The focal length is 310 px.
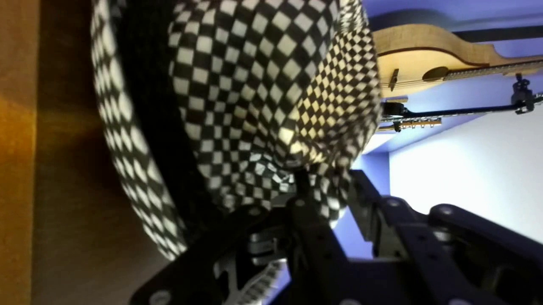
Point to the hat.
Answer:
(254,76)

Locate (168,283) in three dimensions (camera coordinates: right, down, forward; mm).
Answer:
(-29, 35, 84)

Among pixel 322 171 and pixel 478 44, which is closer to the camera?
pixel 322 171

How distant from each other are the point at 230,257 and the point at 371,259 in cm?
4.4

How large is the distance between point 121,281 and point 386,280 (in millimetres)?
114

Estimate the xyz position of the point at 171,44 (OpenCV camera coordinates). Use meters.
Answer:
(-0.040, -0.043, 0.121)

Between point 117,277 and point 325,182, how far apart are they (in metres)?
0.10

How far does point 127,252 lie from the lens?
0.14 metres

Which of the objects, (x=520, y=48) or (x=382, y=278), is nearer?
(x=382, y=278)

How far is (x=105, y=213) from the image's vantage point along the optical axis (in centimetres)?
13.2

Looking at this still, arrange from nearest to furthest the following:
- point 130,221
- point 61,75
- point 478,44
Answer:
point 61,75 < point 130,221 < point 478,44

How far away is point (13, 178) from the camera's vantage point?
101 millimetres

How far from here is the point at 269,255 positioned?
4.77 inches

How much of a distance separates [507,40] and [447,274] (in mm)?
777

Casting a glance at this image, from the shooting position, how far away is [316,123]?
0.661 ft

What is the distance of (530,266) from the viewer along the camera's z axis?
93 millimetres

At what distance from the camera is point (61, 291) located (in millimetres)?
111

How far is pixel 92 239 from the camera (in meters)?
0.12
